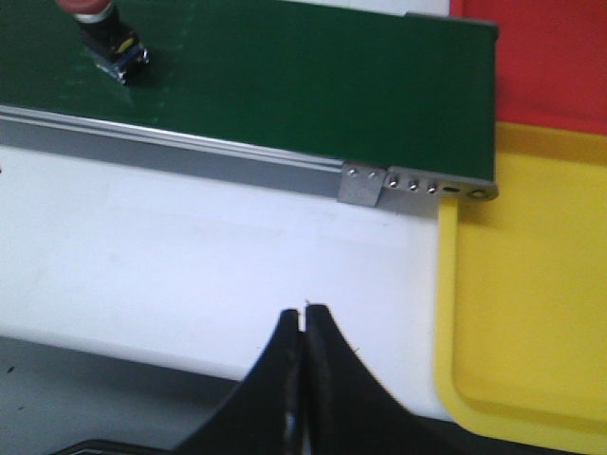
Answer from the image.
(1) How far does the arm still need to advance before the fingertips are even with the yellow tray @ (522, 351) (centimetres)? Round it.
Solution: 19 cm
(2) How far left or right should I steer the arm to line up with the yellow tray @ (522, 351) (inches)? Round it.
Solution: right 6 in
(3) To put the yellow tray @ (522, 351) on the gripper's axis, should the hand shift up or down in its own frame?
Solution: down
